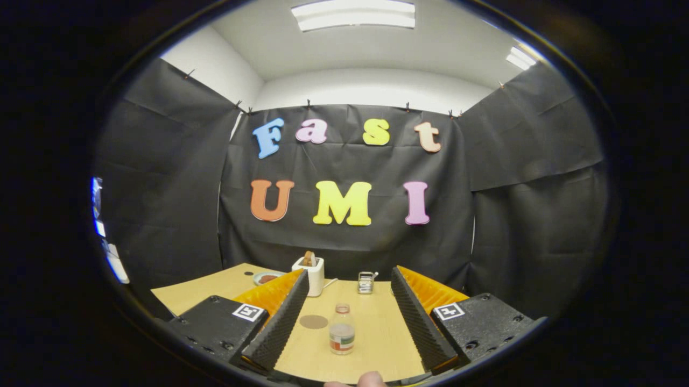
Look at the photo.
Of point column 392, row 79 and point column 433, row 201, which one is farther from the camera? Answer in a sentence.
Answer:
It's point column 392, row 79.
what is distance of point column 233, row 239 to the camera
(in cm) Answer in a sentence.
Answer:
I'd estimate 106.0 cm.
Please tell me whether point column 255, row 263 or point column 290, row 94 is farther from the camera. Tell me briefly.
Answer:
Probably point column 290, row 94.
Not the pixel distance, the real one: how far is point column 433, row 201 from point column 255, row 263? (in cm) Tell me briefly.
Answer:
About 126.1 cm.
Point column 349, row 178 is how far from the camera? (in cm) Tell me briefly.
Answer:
Roughly 109.6 cm from the viewpoint.
